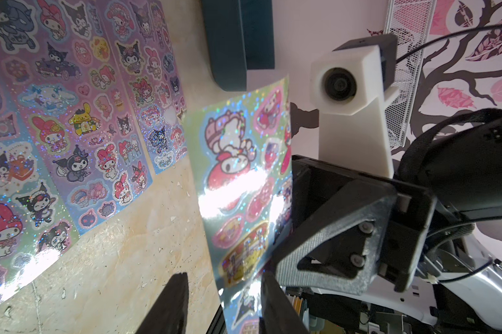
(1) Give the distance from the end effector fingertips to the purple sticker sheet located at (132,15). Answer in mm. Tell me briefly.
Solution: I estimate 234mm.
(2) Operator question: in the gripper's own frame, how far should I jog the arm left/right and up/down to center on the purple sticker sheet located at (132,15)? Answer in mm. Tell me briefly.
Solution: Shift 85mm left and 114mm up.
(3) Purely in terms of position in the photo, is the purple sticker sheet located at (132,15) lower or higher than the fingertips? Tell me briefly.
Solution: The purple sticker sheet located at (132,15) is higher in the photo.
